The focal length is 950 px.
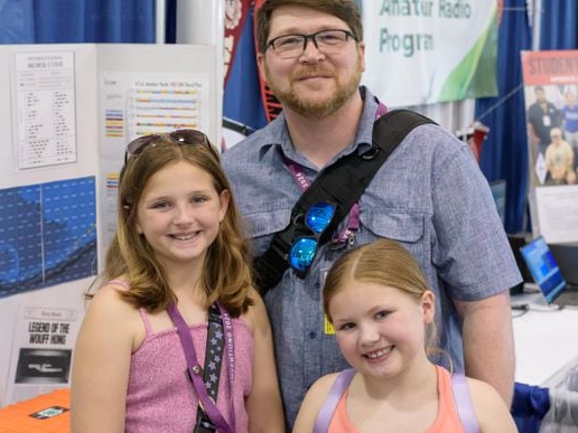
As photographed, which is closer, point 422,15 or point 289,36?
point 289,36

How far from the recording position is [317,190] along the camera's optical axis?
66.6 inches

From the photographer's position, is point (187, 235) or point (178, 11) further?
point (178, 11)

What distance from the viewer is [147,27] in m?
2.80

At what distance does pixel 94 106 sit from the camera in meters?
2.40

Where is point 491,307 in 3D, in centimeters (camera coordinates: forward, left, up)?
(167, -36, -16)

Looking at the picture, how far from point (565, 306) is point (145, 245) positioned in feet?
8.05

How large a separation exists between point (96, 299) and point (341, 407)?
1.47 feet

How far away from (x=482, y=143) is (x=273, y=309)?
3.43 m

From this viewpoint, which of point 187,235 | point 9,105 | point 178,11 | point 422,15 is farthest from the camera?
point 422,15

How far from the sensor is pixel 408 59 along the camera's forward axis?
4.13 meters

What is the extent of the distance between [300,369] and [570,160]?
10.3 ft

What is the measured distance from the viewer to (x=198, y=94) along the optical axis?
2.46 metres

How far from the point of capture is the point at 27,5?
7.90ft

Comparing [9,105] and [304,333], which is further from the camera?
[9,105]

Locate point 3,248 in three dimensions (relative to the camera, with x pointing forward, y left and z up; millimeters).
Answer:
(2204, 663, -76)

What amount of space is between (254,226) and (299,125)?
20cm

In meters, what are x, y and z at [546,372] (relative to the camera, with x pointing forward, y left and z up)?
(2.90, -0.79, -0.48)

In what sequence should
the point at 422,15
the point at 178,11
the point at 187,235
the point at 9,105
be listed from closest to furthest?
1. the point at 187,235
2. the point at 9,105
3. the point at 178,11
4. the point at 422,15

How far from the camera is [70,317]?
236cm

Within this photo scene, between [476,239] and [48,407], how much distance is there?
106 centimetres

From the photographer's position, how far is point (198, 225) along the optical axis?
163 cm

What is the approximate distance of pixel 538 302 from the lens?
3.78 meters
